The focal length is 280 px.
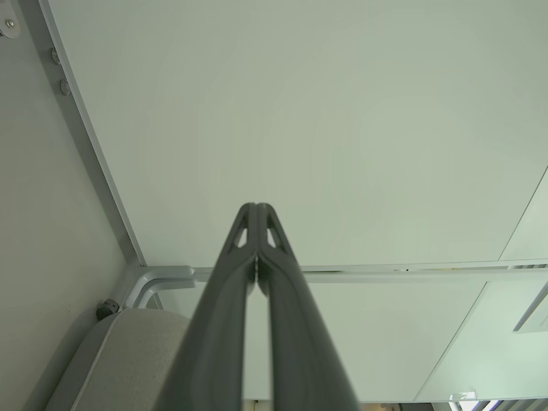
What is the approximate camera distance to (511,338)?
110.8cm

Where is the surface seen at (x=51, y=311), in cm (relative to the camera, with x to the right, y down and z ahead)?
(-50.5, 24.3, 58.3)

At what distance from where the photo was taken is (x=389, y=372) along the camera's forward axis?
4.100 feet

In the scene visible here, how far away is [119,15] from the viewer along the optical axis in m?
0.496

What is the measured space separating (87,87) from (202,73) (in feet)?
0.868

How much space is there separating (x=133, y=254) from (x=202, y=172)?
0.488 m

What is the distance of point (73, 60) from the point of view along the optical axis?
21.14 inches

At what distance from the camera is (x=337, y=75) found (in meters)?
0.575

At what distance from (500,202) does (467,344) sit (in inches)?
26.20

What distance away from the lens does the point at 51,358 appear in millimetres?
581

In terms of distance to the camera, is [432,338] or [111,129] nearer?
[111,129]

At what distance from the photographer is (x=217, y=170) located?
2.316ft

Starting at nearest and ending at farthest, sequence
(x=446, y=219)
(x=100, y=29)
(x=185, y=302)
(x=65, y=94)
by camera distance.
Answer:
(x=100, y=29) → (x=65, y=94) → (x=446, y=219) → (x=185, y=302)

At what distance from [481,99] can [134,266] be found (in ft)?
3.632

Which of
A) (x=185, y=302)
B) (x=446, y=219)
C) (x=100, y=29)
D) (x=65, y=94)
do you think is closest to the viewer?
(x=100, y=29)

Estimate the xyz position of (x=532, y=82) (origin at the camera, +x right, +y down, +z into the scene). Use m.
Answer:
(0.529, -0.251, 0.583)

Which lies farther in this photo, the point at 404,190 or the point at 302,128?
the point at 404,190

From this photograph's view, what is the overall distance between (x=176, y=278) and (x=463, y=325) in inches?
40.71

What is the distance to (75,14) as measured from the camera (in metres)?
0.488

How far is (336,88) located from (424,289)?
72.2 cm

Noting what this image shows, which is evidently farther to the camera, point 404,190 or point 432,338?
point 432,338

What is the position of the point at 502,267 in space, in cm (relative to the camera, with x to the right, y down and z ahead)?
(70.2, 19.1, 90.6)

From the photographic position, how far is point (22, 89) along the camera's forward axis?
504 millimetres
